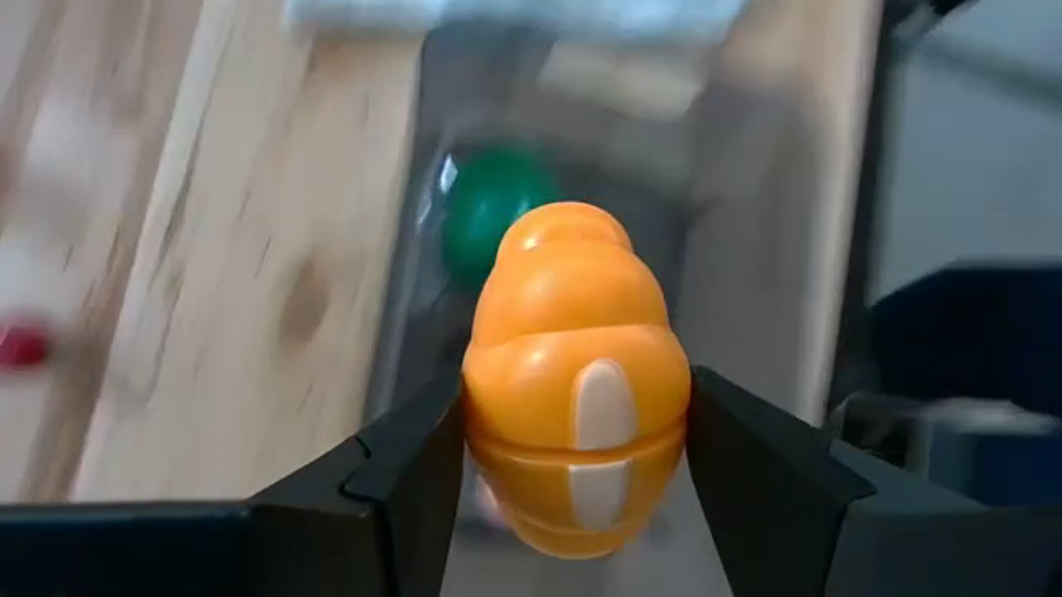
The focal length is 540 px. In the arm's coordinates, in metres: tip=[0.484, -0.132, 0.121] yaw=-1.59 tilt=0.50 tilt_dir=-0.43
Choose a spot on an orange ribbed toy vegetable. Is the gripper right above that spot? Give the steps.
Orange ribbed toy vegetable: at (576, 367)
Going straight down, the gripper lands at: (583, 397)
Error right in the picture ≈ -0.008 m
Error up in the picture ≈ 0.007 m
Picture right, in the arm's axes = (cos(yaw), sin(yaw)) = (cos(-1.59), sin(-1.59)) = (-0.019, -1.000)
Picture up, in the arm's axes = (-sin(yaw), cos(yaw)) = (1.000, -0.019)
Move = error right · picture right + error up · picture up = -0.008 · (-0.019, -1.000) + 0.007 · (1.000, -0.019) = (0.007, 0.008) m
New position = tip + move = (0.484, -0.132) + (0.007, 0.008) = (0.491, -0.124) m
Length of the move = √(0.007² + 0.008²) = 0.011 m
Lined up (within 0.02 m)? 0.011 < 0.02, so yes
